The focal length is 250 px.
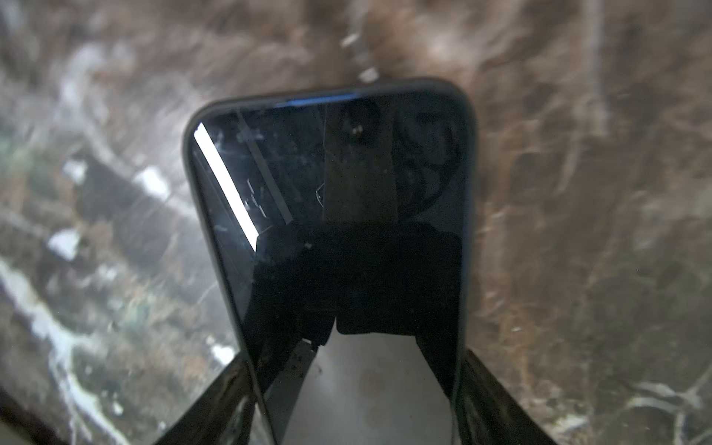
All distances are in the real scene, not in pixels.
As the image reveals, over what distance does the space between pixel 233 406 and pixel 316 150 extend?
0.077 meters

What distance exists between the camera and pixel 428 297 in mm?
87

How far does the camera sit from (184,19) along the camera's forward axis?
0.063 metres

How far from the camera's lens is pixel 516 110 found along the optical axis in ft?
0.229

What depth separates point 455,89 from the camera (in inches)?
2.68

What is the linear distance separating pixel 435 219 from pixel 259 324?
0.233ft

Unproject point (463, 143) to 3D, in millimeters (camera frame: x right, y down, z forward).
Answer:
(31, -21, 72)

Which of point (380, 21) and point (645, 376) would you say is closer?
point (380, 21)

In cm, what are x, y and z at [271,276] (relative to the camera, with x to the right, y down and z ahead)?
(-2.9, 1.8, 8.5)

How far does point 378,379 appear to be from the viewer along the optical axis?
0.098 metres

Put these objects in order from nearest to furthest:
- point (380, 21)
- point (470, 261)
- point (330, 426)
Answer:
point (380, 21), point (470, 261), point (330, 426)

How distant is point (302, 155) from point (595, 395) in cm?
14.7

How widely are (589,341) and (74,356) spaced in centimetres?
19.8

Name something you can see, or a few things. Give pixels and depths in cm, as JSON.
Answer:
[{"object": "dark-rimmed phone", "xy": [347, 173], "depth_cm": 7.5}]

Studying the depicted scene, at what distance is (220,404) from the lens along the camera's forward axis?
0.228 feet

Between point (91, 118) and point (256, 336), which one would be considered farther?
point (256, 336)

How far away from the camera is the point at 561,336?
0.308 feet

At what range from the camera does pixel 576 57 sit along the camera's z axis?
0.216 feet
